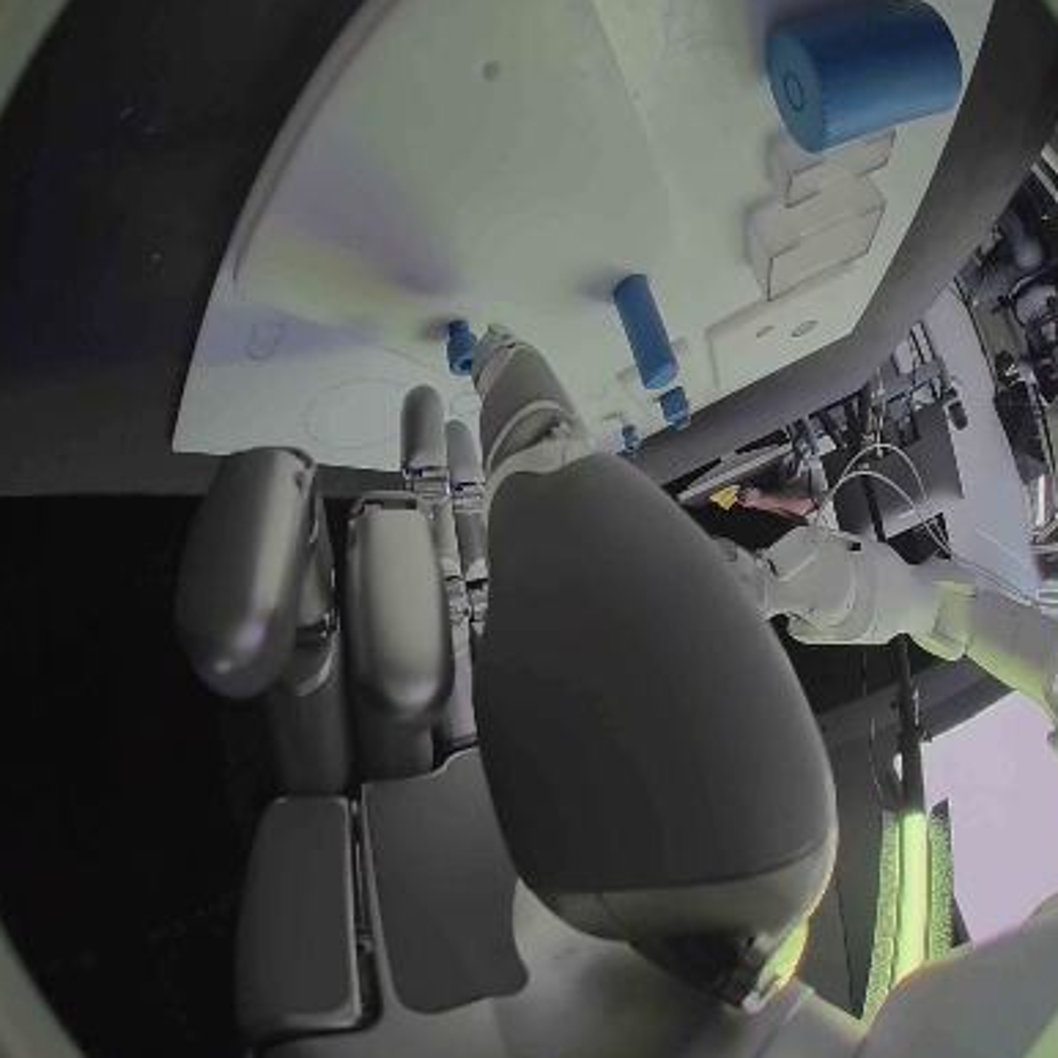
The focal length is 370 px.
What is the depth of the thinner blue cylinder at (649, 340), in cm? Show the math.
True size ≈ 4.1 cm
Edge pixels: (628, 280), (664, 384)
Apparent size = √((664 - 628)² + (384 - 280)²) = 110 px
Depth = focal length × true size / apparent size = 370 × 4.1 / 110 = 13.8 cm
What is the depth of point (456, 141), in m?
0.079
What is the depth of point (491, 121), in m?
0.077
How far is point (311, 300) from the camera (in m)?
0.104
